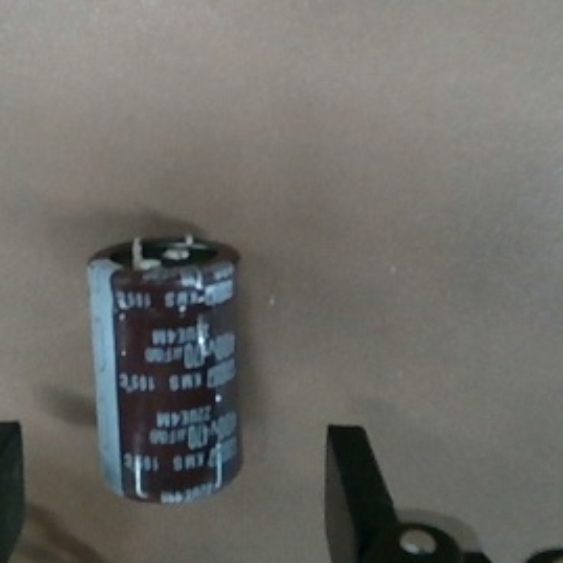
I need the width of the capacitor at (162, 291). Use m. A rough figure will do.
Approximately 0.03 m
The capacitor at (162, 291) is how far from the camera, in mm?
Approximately 150 mm
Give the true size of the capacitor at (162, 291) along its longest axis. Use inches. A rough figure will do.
Approximately 2 in
